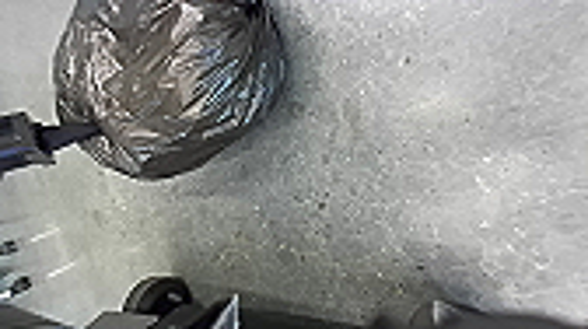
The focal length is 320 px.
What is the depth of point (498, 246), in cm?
36.9
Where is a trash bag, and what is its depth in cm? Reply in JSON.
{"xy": [169, 75], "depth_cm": 33.7}
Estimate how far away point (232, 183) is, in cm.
58.3
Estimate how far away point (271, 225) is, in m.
0.552
